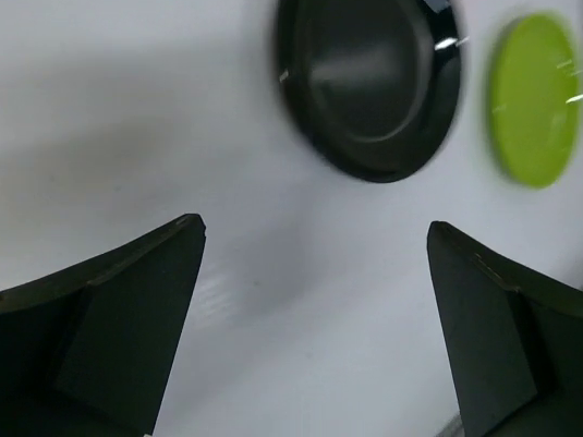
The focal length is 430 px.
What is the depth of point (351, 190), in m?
0.255
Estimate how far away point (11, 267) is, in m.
0.158
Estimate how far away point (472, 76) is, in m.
0.317
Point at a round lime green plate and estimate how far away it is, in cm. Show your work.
Location: (537, 98)
Edge pixels: (533, 185), (541, 13)
Apparent span = sqrt((541 - 533)^2 + (185 - 13)^2) = 172 px
Physical span: about 14.5 cm
Distance = focal length * physical span / apparent span = 430 * 14.5 / 172 = 36.2 cm
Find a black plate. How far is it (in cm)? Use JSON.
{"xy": [367, 39], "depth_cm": 24.8}
